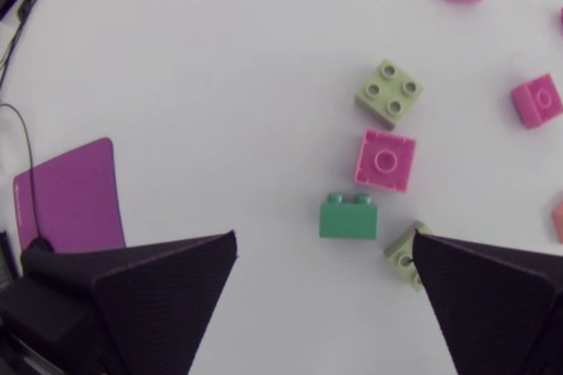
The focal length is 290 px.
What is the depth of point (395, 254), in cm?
16.1
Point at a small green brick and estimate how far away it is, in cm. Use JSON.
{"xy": [390, 90], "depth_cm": 16.5}
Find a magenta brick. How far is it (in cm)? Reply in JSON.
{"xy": [536, 99], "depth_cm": 15.7}
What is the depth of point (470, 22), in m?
0.182
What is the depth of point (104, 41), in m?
0.210
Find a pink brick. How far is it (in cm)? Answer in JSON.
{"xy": [388, 149], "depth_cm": 16.5}
